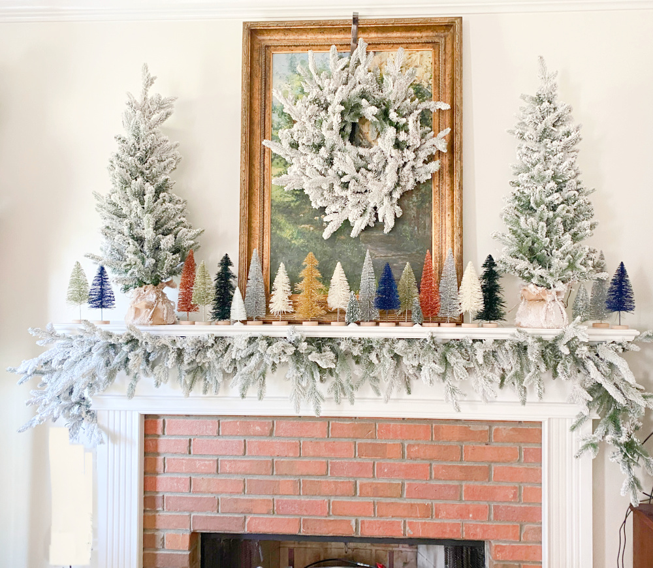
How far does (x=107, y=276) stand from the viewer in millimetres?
1521

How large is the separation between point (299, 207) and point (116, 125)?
790 millimetres

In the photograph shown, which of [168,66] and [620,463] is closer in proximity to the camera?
[620,463]

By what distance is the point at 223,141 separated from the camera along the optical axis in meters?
1.65

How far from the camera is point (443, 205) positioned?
1.57 metres

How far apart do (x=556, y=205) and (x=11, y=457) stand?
7.13ft

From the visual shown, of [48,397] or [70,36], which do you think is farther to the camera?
[70,36]

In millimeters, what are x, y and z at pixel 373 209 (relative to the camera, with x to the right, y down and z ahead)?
(171, -268, 1574)

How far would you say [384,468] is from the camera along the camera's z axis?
1.53 meters

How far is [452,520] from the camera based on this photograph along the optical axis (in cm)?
152

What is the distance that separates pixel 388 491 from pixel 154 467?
0.84 m

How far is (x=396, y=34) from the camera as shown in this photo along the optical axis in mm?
1604

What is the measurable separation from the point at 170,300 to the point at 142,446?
20.9 inches

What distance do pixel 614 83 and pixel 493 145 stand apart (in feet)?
1.62

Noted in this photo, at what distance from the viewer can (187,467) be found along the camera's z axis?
156 cm

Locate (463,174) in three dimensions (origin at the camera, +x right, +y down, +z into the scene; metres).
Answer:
(0.51, -0.40, 1.61)

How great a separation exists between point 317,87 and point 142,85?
0.68 meters

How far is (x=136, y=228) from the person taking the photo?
148 cm

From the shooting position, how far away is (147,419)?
1.57 m

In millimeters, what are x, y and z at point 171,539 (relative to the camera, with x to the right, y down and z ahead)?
(-555, 915, 1559)
